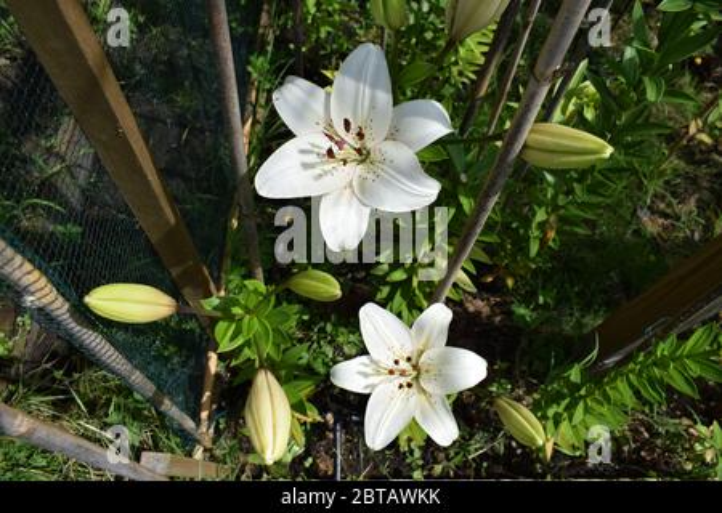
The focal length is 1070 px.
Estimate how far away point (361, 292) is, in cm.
136.0
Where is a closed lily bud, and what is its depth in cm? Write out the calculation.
Location: (268, 417)
Opposite edges: (263, 369), (271, 462)
Apparent size = sqrt((271 - 263)^2 + (462 - 369)^2) = 93 px
Actual size ≈ 8.2 cm
Depth = focal length * actual size / apparent size = 1070 * 8.2 / 93 = 94.3 cm
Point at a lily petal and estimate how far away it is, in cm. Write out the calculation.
Location: (363, 96)
Opposite edges: (356, 141), (366, 44)
Apparent size = sqrt((366 - 356)^2 + (141 - 44)^2) = 98 px
Actual size ≈ 8.1 cm
Depth = focal length * actual size / apparent size = 1070 * 8.1 / 98 = 88.4 cm
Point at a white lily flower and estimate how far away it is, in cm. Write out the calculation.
Location: (353, 148)
Opposite edges: (321, 231), (385, 60)
Apparent size = sqrt((385 - 321)^2 + (231 - 60)^2) = 183 px
Actual size ≈ 15.3 cm
Depth = focal length * actual size / apparent size = 1070 * 15.3 / 183 = 89.5 cm
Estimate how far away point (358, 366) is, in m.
0.999
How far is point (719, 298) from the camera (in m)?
0.997
